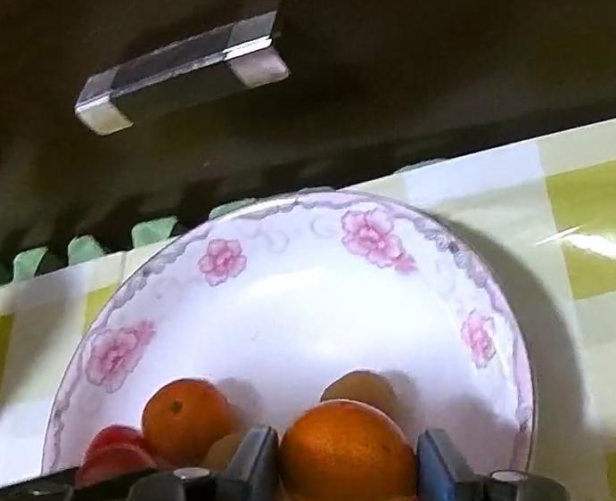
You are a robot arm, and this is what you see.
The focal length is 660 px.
What is the depth value of the plate seen at (502, 347)? 7.7 in
Let me know the depth of the spot at (494, 183). 10.2 in
Does the camera see the spot at (193, 260) at a greater distance than the spot at (549, 329)? Yes or no? yes
What's the distance between the plate seen at (502, 347) and the spot at (151, 497)? 5.3 in
How far is the spot at (412, 363) from where the picture was taken? 8.9 in
